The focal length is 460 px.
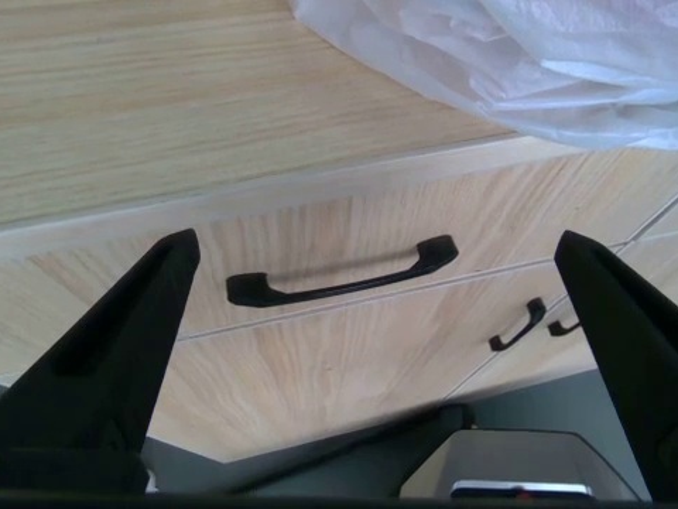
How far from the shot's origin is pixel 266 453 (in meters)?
0.89

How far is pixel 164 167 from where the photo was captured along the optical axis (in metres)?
0.17

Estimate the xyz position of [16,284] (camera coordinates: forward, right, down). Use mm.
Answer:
(196, -134, 13)

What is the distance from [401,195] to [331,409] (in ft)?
1.60

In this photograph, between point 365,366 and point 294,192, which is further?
point 365,366

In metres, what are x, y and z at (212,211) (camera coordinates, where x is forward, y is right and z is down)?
(0.184, -0.049, -0.017)

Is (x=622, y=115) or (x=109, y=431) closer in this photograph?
(x=109, y=431)

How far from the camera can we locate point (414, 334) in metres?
0.41

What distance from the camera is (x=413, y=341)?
0.43 metres

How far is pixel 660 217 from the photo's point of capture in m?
0.31

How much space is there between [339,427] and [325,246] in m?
0.67

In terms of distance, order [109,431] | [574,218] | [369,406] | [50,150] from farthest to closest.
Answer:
1. [369,406]
2. [574,218]
3. [50,150]
4. [109,431]

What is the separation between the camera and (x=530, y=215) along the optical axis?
0.26 m

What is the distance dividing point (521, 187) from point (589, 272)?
0.404 ft

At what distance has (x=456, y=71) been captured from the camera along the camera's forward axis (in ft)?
0.53

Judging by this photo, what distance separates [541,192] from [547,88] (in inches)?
3.08

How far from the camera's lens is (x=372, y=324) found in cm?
35.8

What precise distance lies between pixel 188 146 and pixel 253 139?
0.076 ft

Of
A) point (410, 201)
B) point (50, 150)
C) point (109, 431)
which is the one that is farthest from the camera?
point (410, 201)

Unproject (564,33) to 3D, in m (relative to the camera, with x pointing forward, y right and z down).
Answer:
(0.145, 0.070, -0.069)

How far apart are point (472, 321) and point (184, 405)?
0.905 ft

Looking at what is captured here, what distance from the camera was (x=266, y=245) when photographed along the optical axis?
0.22 meters
